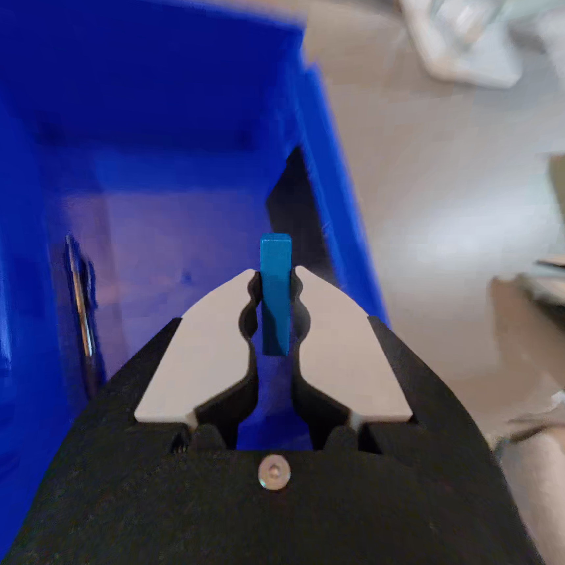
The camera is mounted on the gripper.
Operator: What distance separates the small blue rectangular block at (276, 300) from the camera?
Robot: About 132 mm
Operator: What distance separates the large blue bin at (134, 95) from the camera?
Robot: About 206 mm
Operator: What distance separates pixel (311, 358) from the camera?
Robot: About 78 mm
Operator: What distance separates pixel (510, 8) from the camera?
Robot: About 451 mm
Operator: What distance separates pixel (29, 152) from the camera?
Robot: About 199 mm
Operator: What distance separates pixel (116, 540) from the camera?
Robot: About 40 mm
